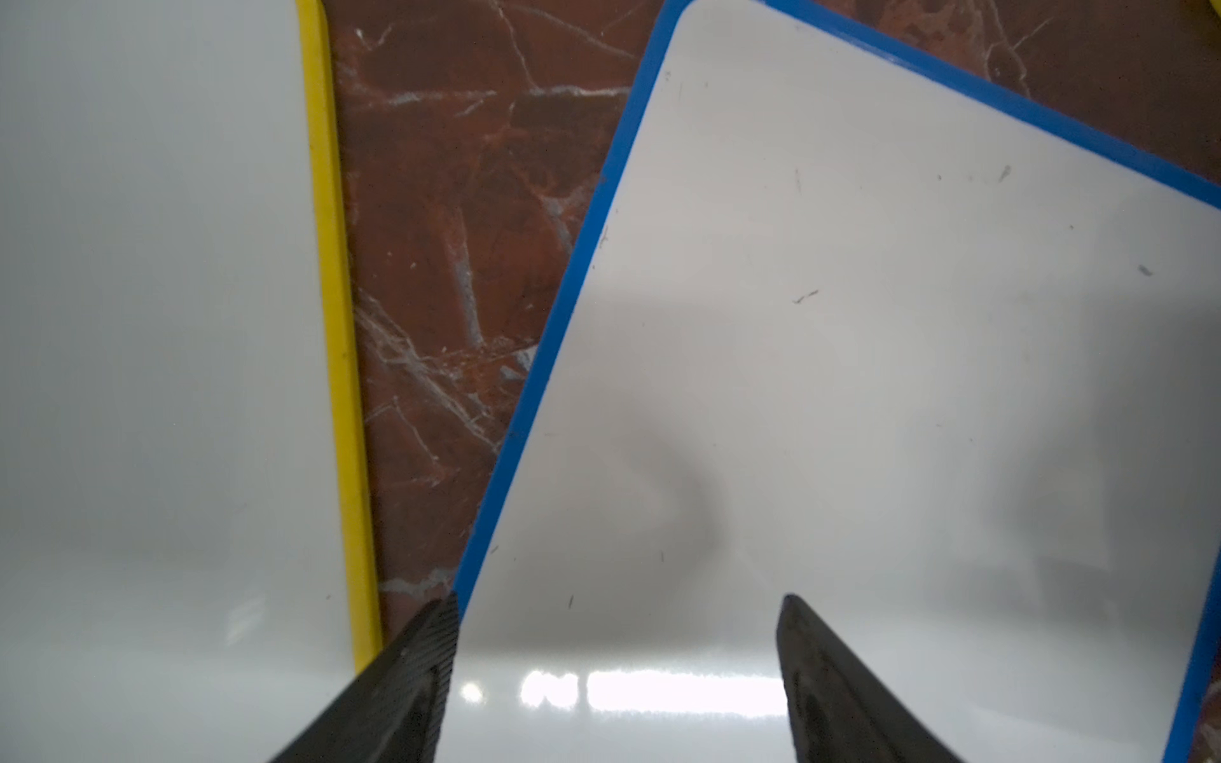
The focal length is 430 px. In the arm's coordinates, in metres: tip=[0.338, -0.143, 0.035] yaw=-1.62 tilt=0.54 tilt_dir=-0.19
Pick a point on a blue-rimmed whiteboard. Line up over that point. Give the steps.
Blue-rimmed whiteboard: pixel (860, 395)
Spot straight below the gripper: (601, 580)
Error right in the picture ≈ 0.076 m
Error up in the picture ≈ 0.047 m
Picture right, in the arm's axes = (cos(yaw), sin(yaw)) = (cos(-1.62), sin(-1.62)) = (-0.049, -0.999)
Picture up, in the arm's axes = (-sin(yaw), cos(yaw)) = (0.999, -0.049)
Move = error right × picture right + error up × picture up = 0.076 × (-0.049, -0.999) + 0.047 × (0.999, -0.049) = (0.043, -0.078) m
Goal = tip + move = (0.338, -0.143) + (0.043, -0.078) = (0.381, -0.221) m
Distance to move = √(0.043² + (-0.078)²) = 0.089 m
Lined up before the move (within 0.02 m)? 0.089 ≥ 0.02, so no
